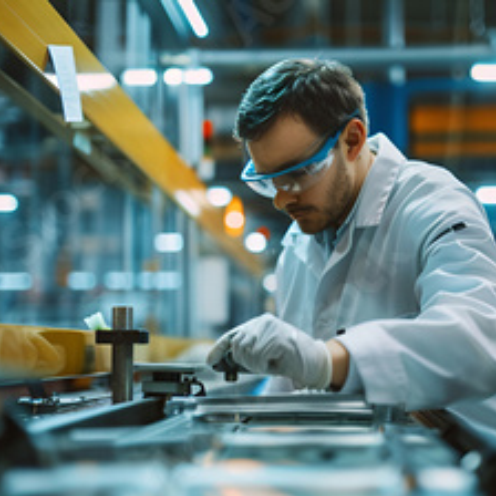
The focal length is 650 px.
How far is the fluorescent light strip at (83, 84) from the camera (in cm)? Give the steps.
Endpoints: (50, 83), (117, 82)
Physical size ≈ 19.6 cm
Size in the image = sqrt((117 - 50)^2 + (83 - 82)^2) = 67 px
Distance from the camera = focal length * physical size / size in the image = 650 * 19.6 / 67 = 190.1 cm
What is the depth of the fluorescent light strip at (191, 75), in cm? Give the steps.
Endpoints: (162, 76), (213, 76)
Physical size ≈ 29.3 cm
Size in the image = 213 - 162 = 51 px
Distance from the camera = focal length * physical size / size in the image = 650 * 29.3 / 51 = 373.4 cm
